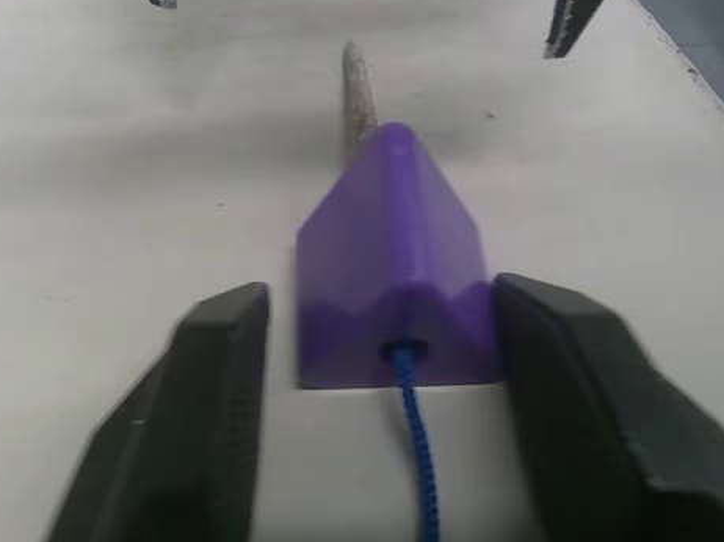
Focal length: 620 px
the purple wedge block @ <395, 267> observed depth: 3.1 in
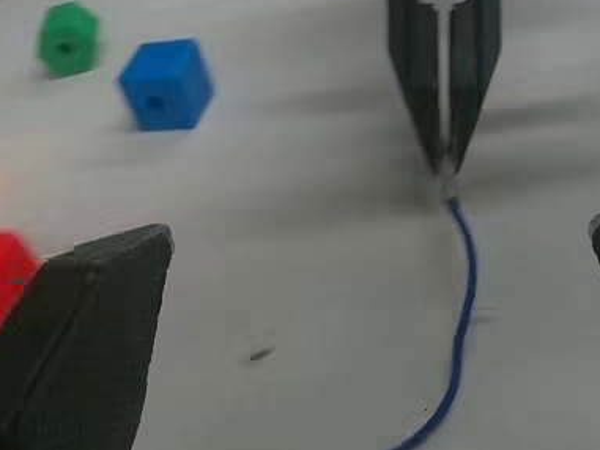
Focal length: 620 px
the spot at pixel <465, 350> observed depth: 6.5 in
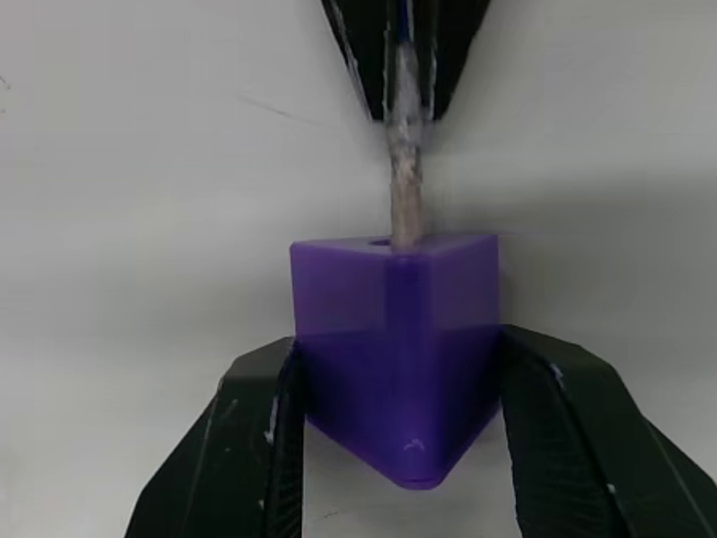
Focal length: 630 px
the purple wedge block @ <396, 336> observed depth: 3.1 in
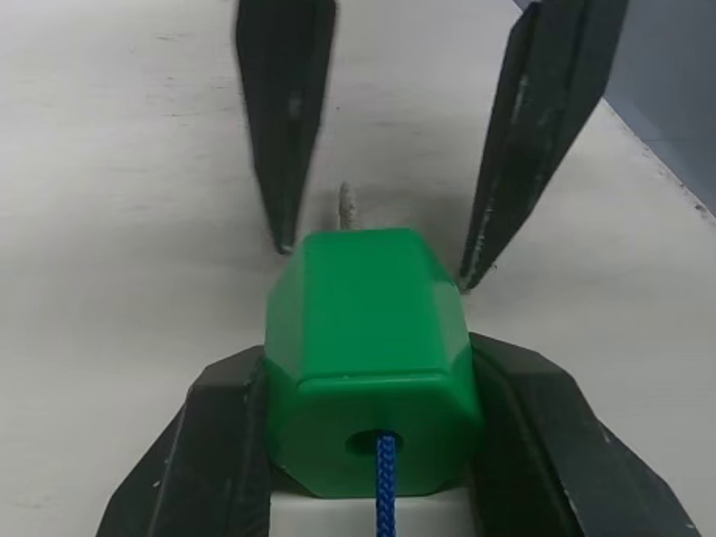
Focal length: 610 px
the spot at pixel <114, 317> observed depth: 4.5 in
